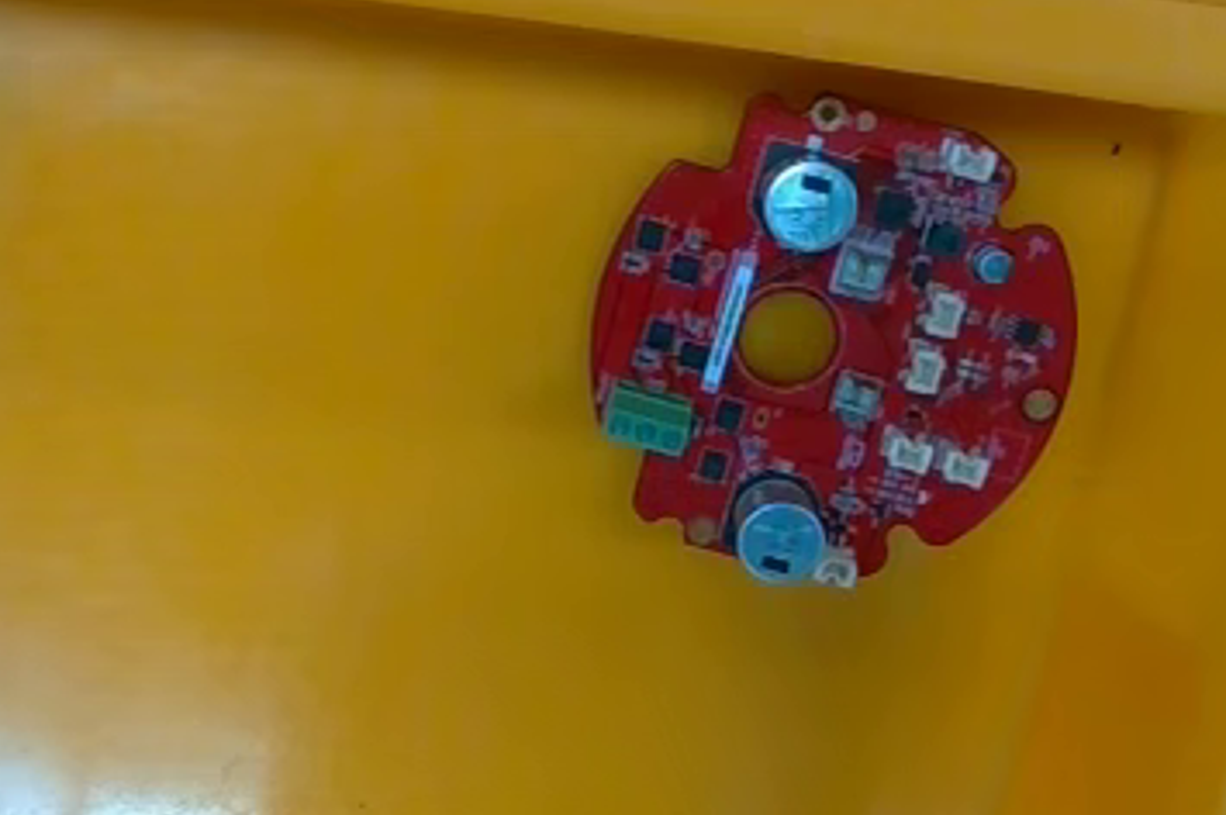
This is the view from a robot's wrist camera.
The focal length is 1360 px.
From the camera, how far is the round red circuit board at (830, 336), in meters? Around 0.263 meters.
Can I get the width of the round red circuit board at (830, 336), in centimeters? About 9.1 centimeters.
